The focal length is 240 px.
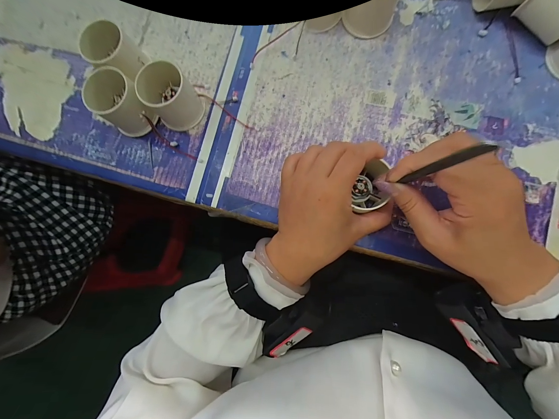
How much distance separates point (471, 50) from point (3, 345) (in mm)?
909

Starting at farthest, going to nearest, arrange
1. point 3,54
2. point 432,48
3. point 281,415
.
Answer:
point 3,54
point 432,48
point 281,415

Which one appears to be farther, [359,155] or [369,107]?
[369,107]

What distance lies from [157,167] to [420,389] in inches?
12.92

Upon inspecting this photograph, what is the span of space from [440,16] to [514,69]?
0.098 meters

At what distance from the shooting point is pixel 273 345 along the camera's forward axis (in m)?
0.245

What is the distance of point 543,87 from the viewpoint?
255mm

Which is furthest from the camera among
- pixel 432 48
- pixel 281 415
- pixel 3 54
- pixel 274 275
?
pixel 3 54

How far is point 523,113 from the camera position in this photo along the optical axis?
254 mm

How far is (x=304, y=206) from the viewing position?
0.703 ft

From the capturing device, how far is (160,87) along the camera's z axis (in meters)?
0.272

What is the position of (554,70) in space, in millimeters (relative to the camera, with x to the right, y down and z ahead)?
(289, -146, 254)

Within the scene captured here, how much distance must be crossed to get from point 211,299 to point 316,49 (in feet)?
0.992

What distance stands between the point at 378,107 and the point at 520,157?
0.497 ft

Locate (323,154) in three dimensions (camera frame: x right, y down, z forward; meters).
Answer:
(0.041, -0.051, 0.225)

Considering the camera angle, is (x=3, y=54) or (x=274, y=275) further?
(x=3, y=54)

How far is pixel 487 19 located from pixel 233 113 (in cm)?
29.8

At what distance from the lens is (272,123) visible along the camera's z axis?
0.280 metres

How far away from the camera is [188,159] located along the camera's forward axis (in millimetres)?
282

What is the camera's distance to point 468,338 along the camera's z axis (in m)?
0.221

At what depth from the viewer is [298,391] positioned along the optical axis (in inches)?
7.30

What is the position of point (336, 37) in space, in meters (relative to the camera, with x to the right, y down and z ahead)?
(0.067, -0.201, 0.283)

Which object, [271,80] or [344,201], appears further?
[271,80]
